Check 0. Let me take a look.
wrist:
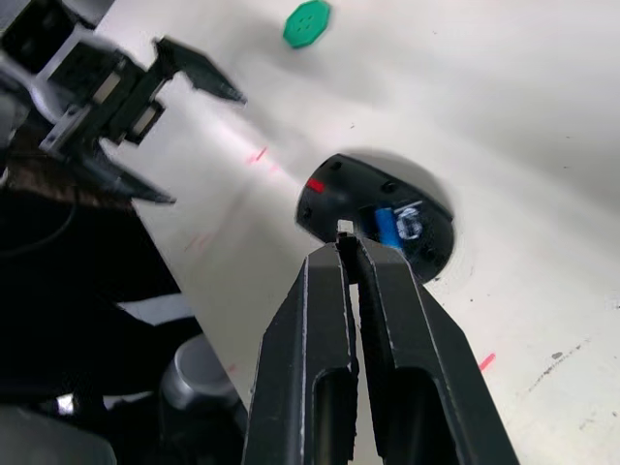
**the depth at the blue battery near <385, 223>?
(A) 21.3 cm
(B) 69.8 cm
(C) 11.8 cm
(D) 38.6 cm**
(A)

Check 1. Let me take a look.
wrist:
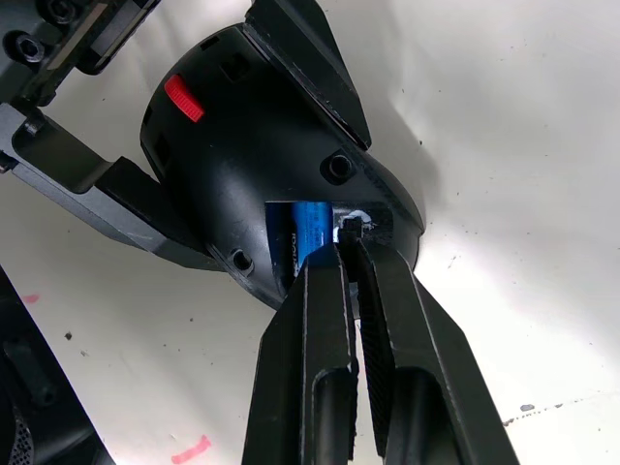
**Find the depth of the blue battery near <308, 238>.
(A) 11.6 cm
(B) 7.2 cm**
(A)

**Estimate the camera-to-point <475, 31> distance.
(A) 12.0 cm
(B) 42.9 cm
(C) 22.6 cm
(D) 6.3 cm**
(A)

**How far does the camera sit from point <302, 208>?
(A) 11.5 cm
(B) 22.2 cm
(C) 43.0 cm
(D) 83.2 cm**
(A)

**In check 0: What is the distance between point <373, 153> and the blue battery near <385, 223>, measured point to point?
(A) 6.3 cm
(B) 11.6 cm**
(A)

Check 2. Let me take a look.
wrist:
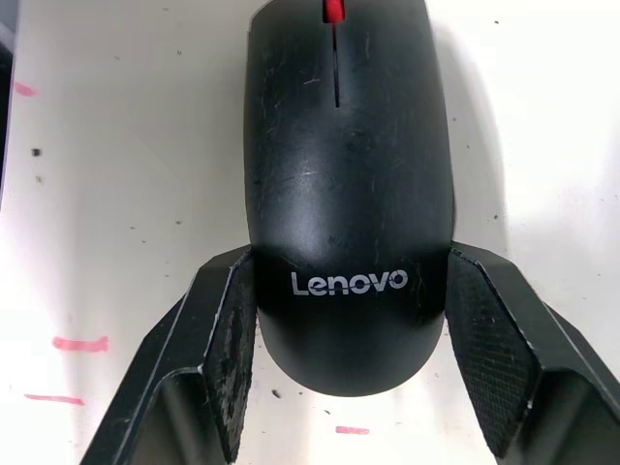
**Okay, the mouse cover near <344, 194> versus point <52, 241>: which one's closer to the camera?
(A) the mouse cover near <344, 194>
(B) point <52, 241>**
(A)

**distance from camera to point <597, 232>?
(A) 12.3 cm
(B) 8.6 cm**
(A)

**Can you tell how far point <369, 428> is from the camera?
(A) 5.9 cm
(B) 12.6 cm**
(B)

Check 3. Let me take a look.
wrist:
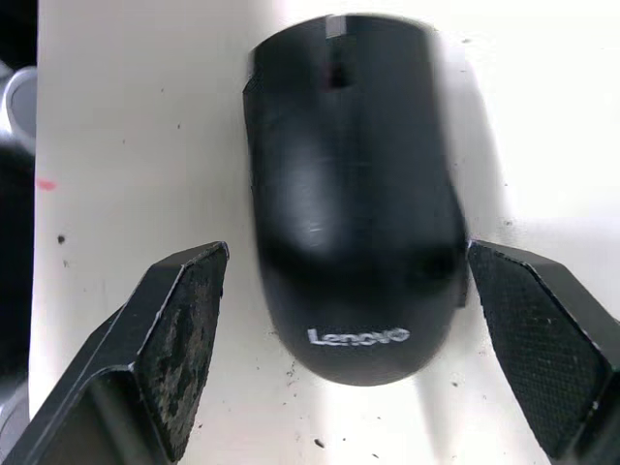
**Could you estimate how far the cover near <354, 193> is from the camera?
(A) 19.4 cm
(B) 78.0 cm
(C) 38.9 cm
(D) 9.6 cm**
(D)

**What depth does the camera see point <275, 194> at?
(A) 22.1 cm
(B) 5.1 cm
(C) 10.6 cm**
(C)

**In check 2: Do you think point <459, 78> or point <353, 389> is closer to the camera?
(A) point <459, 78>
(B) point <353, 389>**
(B)

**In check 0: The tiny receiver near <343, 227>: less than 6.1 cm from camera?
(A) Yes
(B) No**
(B)

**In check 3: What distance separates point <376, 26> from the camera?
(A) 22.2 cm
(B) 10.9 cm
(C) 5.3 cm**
(B)

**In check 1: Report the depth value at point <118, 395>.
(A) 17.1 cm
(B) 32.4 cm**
(A)

